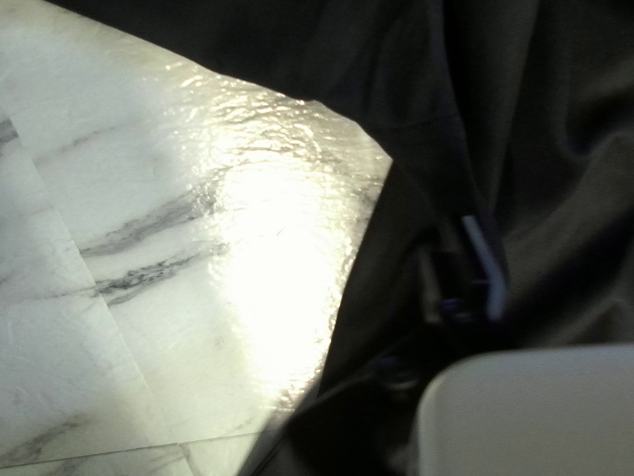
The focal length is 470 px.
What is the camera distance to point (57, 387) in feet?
0.841

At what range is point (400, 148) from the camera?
0.597 feet

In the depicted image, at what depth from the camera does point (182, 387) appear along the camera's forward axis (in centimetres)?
24.8

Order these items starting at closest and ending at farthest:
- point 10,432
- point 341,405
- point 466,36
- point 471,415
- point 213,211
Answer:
point 471,415 < point 341,405 < point 466,36 < point 213,211 < point 10,432

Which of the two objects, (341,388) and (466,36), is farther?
(466,36)

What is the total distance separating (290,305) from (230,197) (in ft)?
0.184

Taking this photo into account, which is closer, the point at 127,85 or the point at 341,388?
the point at 341,388

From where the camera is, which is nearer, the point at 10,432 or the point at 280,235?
the point at 280,235

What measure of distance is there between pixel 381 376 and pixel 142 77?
14.8cm

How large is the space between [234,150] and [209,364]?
0.109 metres

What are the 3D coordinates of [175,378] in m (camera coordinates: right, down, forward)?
(-0.070, 0.071, 0.247)

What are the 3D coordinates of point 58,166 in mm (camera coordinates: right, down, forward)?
(-105, -29, 207)

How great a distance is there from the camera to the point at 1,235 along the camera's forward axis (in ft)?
0.731

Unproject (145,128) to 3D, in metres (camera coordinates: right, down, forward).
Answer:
(-0.066, -0.043, 0.196)

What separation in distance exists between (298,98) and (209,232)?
0.227ft

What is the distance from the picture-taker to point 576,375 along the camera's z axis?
7.4 cm

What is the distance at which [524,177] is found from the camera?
18.0 cm

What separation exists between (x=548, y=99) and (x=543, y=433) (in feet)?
0.454

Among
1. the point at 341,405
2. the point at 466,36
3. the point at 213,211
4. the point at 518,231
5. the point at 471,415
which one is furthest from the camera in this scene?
the point at 213,211

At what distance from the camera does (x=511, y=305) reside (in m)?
0.201

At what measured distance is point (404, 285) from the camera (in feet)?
0.678

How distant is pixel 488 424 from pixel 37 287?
0.734ft

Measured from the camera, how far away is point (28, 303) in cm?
23.6
